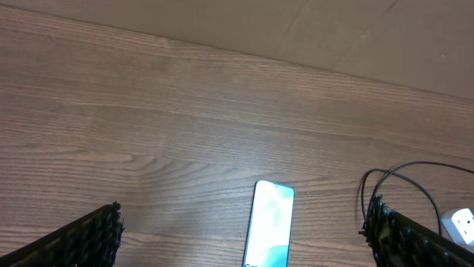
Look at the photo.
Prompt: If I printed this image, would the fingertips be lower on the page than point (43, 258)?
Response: no

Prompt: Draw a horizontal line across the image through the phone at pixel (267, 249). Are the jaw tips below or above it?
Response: above

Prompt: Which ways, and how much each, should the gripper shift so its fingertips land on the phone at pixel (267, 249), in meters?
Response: 0.051 m to the right, then 0.283 m down, then 0.209 m forward

